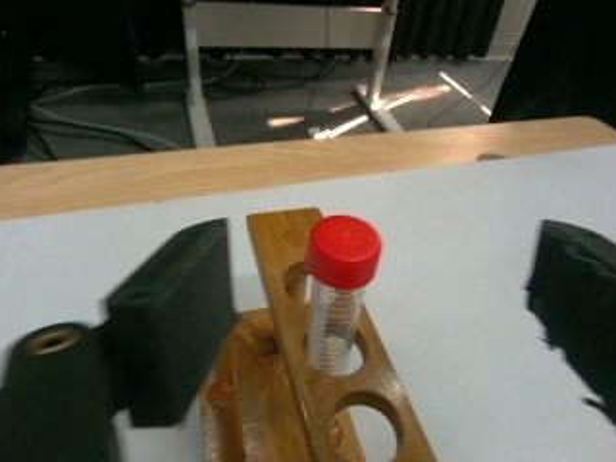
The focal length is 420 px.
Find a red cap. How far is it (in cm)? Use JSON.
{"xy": [343, 239], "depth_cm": 11.8}
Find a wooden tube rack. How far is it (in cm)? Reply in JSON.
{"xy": [272, 403], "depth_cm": 19.9}
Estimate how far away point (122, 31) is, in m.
1.315
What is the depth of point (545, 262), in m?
0.094
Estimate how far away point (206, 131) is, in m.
1.483
